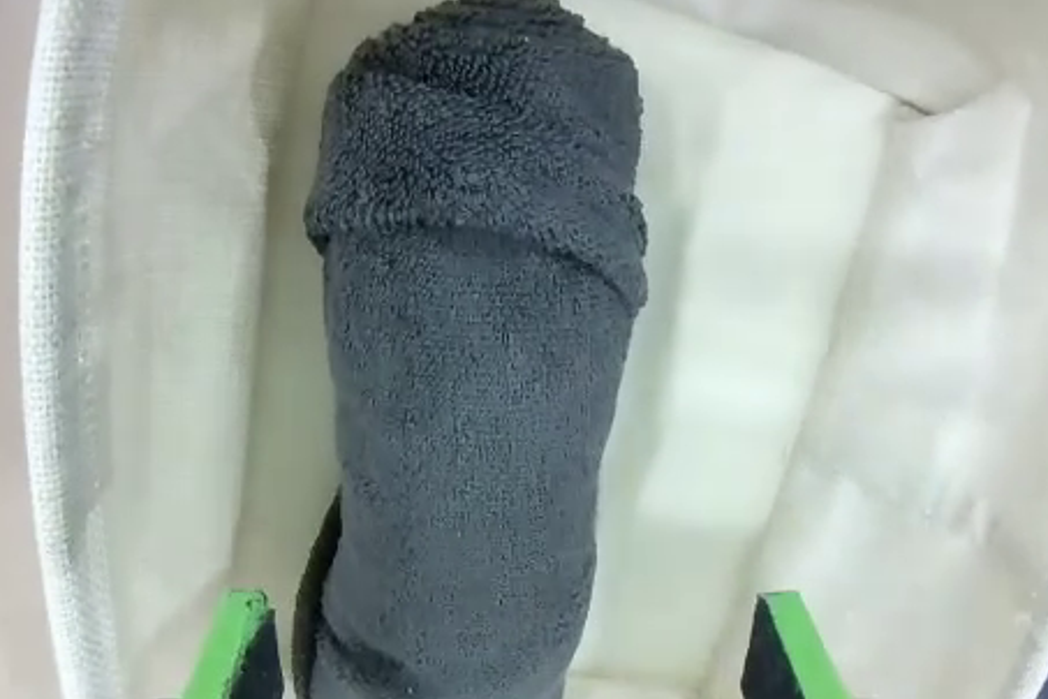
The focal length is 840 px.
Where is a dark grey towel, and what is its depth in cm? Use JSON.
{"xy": [470, 366], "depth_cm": 17.9}
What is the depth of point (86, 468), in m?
0.134
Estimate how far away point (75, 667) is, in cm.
14.2
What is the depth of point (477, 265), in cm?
17.4
